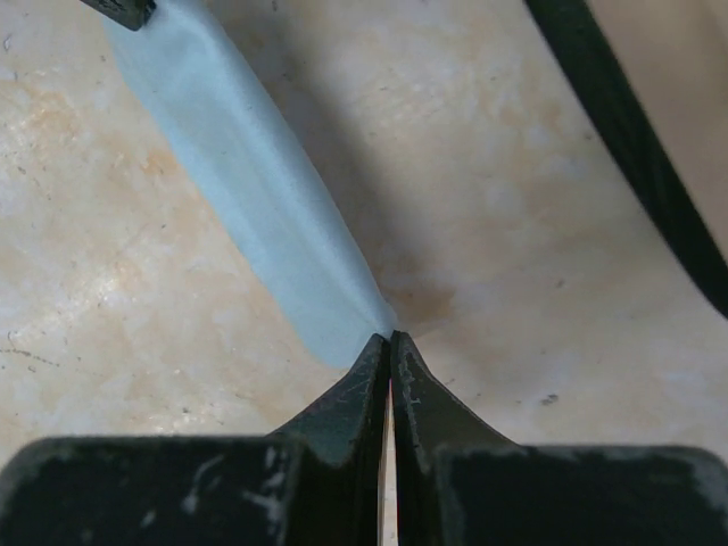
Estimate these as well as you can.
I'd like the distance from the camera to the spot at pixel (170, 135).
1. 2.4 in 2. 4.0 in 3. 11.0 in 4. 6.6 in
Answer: 4. 6.6 in
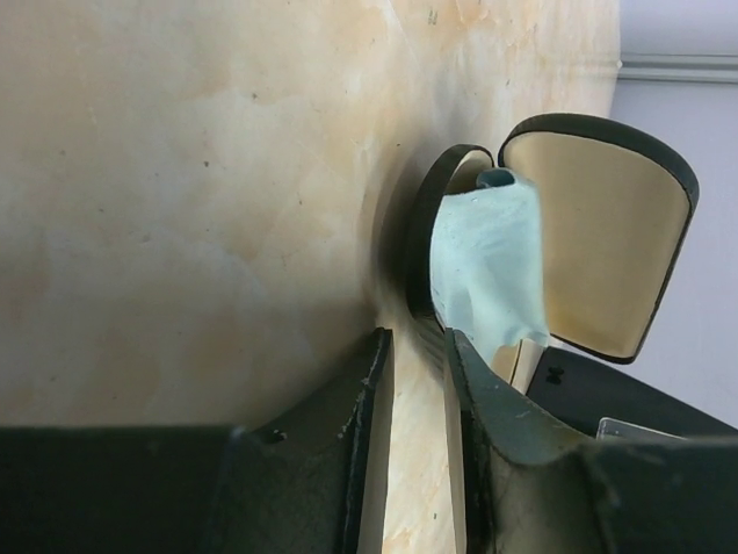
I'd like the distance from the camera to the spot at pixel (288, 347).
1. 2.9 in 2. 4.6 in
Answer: 2. 4.6 in
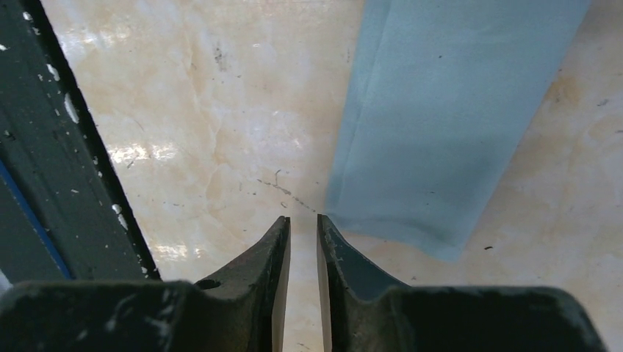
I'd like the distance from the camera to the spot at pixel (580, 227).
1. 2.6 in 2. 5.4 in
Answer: 2. 5.4 in
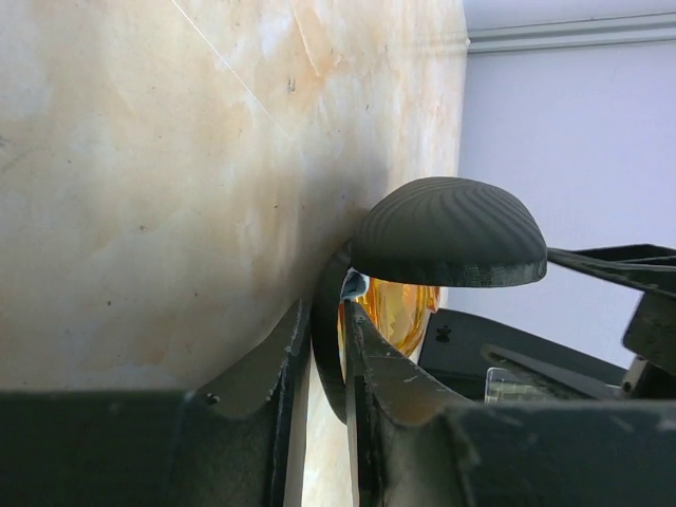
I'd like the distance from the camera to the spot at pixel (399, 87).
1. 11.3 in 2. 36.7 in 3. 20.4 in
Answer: 1. 11.3 in
